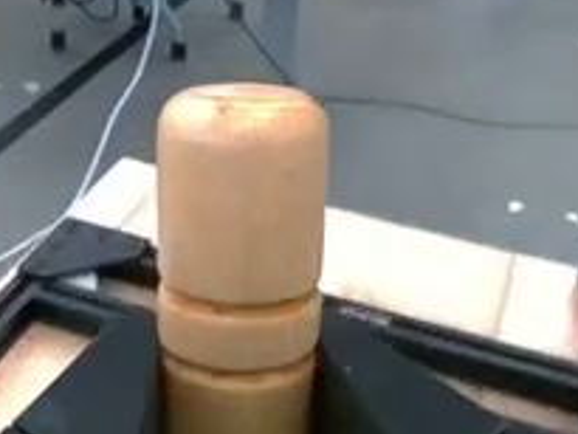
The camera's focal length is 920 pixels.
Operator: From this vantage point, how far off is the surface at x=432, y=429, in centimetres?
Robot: It's about 7.7 centimetres away.
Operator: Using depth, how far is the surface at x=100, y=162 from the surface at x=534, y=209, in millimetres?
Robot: Close to 1052 millimetres.
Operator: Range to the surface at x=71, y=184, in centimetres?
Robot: 217.7 centimetres or so.
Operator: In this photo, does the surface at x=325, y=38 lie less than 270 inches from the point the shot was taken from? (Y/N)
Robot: Y.
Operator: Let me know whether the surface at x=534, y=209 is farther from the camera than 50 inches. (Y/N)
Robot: Y.
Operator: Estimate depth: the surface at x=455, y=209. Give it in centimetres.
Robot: 222.6 centimetres.
